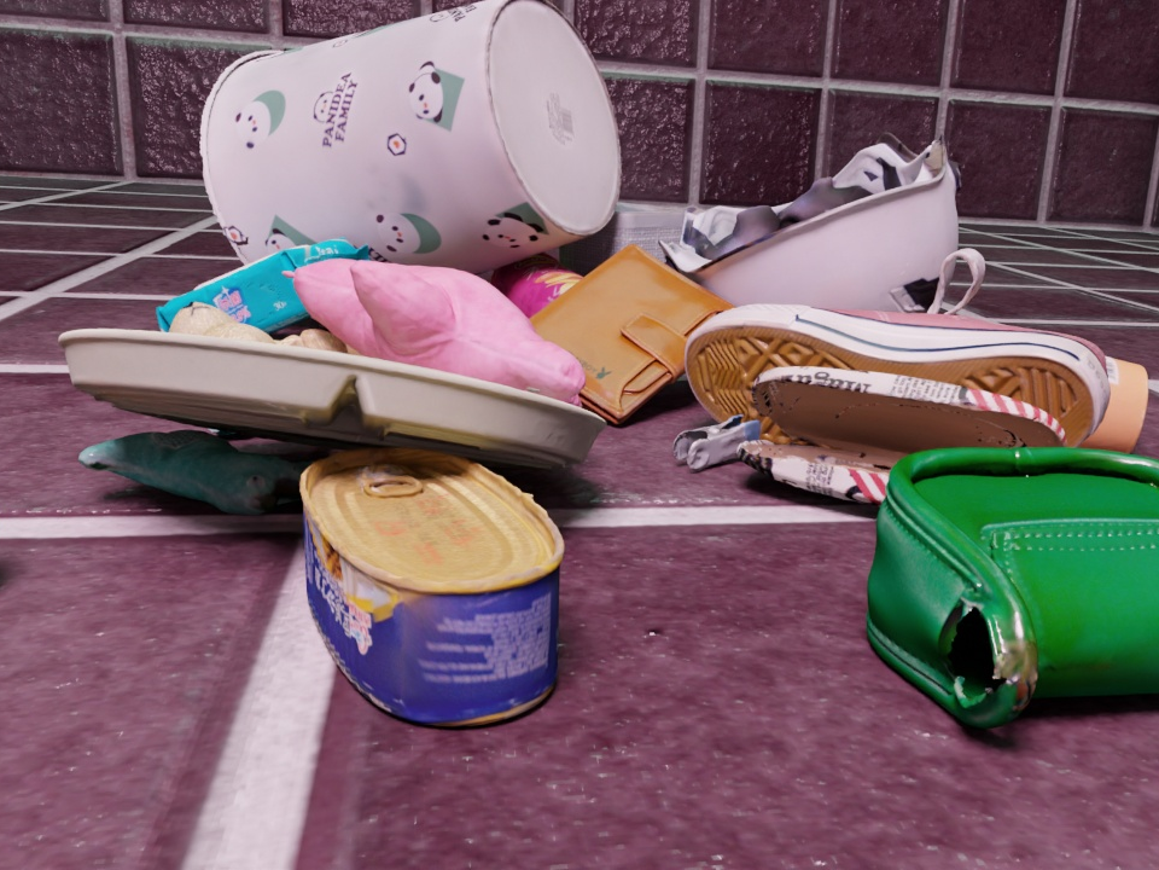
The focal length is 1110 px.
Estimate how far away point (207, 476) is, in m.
0.50
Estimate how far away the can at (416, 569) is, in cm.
39.0
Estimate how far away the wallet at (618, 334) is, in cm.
73.1
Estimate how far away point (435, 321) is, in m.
0.59
